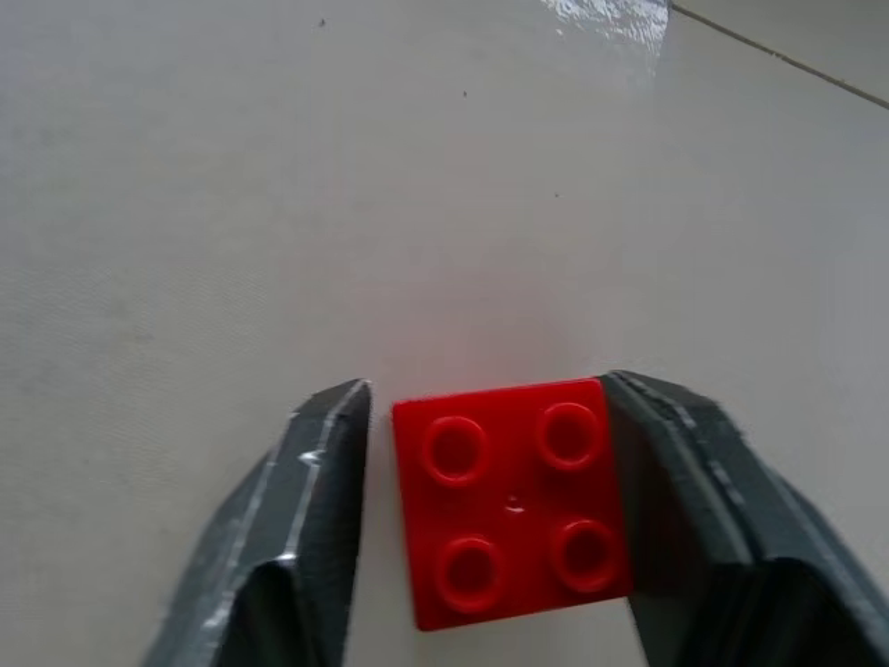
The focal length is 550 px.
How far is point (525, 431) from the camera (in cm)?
8.7
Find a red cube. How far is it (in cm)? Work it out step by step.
Position in the image: (513, 502)
Endpoints: (496, 389), (526, 615)
Size in the image = sqrt((526 - 496)^2 + (615 - 389)^2) = 228 px
True size: about 3.5 cm
Depth = focal length * true size / size in the image = 550 * 3.5 / 228 = 8.4 cm
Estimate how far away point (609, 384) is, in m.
0.089
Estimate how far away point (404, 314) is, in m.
0.113
